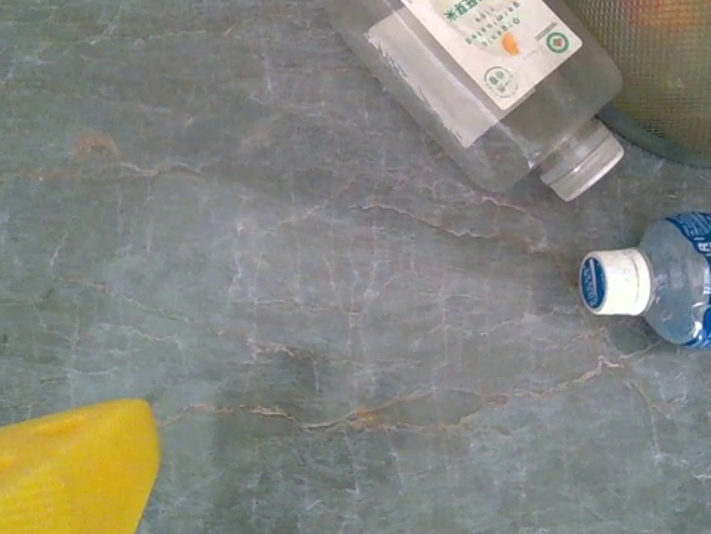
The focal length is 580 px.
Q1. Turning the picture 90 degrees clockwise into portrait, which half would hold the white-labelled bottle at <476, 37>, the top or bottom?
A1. Bottom.

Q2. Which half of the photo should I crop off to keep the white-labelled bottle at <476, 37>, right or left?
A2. Left.

